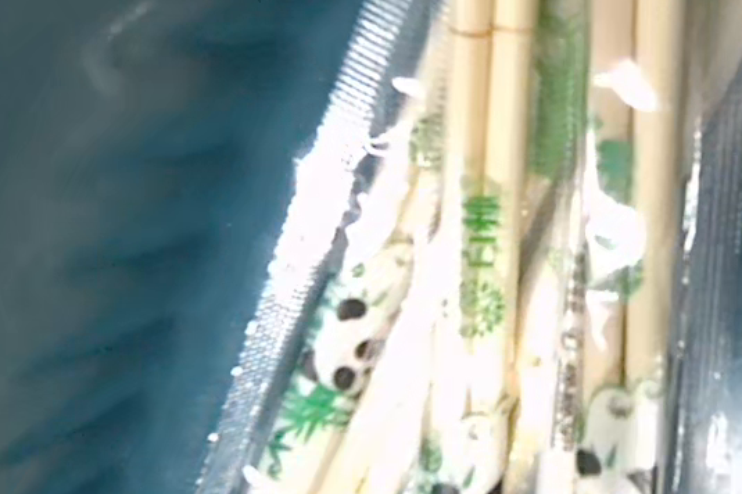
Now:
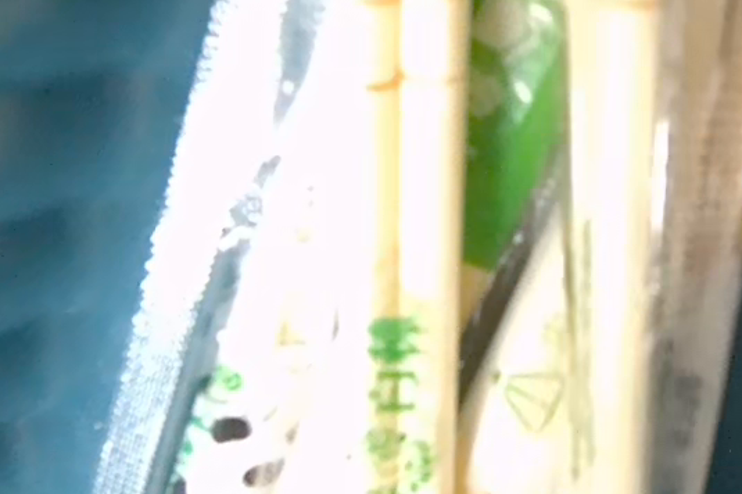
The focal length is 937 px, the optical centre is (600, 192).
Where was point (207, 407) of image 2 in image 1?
[335, 290]
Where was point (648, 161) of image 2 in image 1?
[660, 88]
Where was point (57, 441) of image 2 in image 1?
[199, 330]
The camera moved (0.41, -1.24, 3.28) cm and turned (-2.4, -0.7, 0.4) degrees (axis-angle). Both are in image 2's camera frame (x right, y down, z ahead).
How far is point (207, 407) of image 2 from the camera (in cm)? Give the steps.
Match in image 1: (335, 290)
Lens distortion: small, but non-square pixels can throw off triangulation
Depth by eye ≈ 9.4 cm
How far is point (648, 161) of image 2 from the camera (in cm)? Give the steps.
Match in image 1: (660, 88)
Lens distortion: small
Without the rotation = (660, 88) rotated by (2.4, 0.7, -0.4) degrees = (671, 47)
Shift in y = 47 - 161 = -114 px
Pixels from centre = 47 - 192 = -145 px
Depth = (focal length · move down - pixels from centre · move ahead) / shift = (937 · (-1.24) - (-145) · 3.28) / (-114) = (-1161.88 - (-475.6)) / (-114) = -686.28 / (-114) = 6.0 cm
